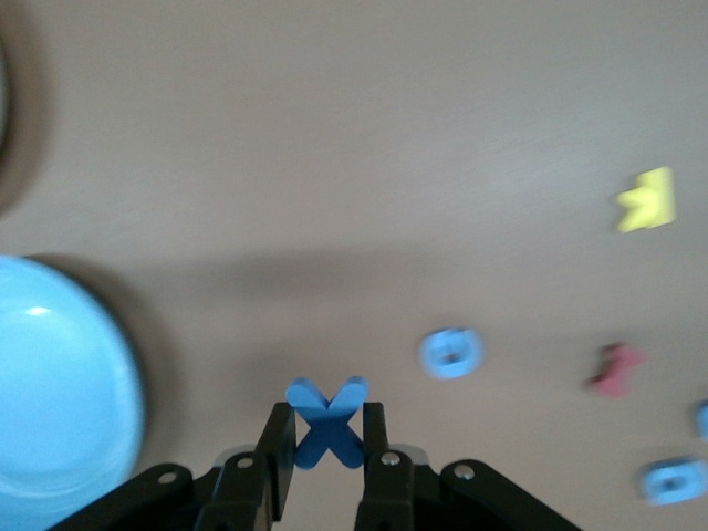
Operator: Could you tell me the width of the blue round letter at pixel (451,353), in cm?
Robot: Roughly 4.2 cm.
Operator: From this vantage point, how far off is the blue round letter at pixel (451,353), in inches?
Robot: It's about 10.9 in away.
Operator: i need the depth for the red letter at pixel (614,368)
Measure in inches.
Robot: Maybe 10.6 in.
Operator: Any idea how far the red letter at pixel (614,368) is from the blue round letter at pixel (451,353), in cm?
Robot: I get 10.3 cm.
